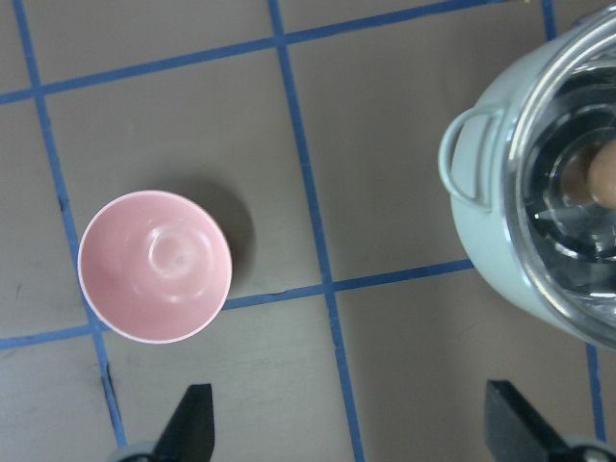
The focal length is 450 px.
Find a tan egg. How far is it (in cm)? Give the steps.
Pixel: (602, 172)
Opposite edges: (601, 148), (601, 205)
Apparent size = 205 - 148 = 57 px
Real size ≈ 4.5 cm
Depth = focal length · real size / apparent size = 450 · 4.5 / 57 = 35.5 cm
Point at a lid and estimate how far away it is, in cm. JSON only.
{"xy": [561, 161], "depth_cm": 37.5}
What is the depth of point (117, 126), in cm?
42.7
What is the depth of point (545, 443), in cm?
11.0
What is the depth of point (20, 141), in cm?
43.3
